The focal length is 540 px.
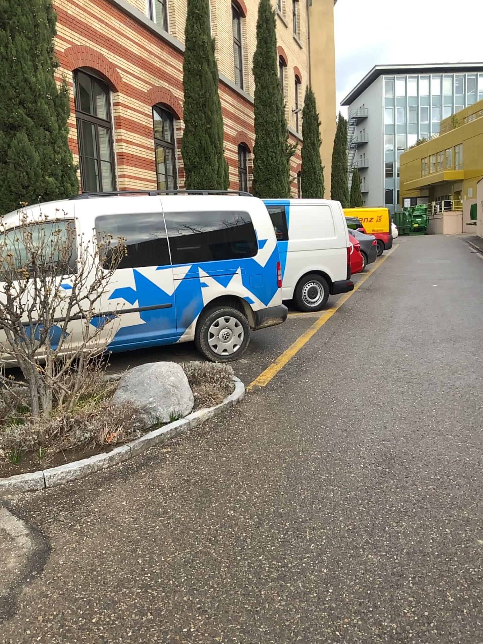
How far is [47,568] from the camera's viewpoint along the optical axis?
2.44m

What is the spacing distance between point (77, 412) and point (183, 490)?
99cm

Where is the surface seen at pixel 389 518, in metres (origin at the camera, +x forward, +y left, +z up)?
(2.77, -0.77, -1.05)

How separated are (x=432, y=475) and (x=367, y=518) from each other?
637mm

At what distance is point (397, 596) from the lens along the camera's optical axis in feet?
7.27

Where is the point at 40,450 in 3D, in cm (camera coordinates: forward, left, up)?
(340, 127, -86)

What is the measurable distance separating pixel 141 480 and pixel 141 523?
0.48m

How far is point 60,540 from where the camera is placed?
2.65 meters

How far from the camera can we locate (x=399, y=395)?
4422 millimetres

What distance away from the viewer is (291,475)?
10.7 ft

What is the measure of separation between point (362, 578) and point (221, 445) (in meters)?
1.58

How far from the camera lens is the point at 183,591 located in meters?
2.27

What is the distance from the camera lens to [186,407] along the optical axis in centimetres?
407

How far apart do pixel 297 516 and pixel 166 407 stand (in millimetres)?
1469

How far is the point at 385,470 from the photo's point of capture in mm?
3283

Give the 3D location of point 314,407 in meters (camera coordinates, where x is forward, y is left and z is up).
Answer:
(4.33, -0.60, -0.75)

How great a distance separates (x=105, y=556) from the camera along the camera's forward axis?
2523 millimetres
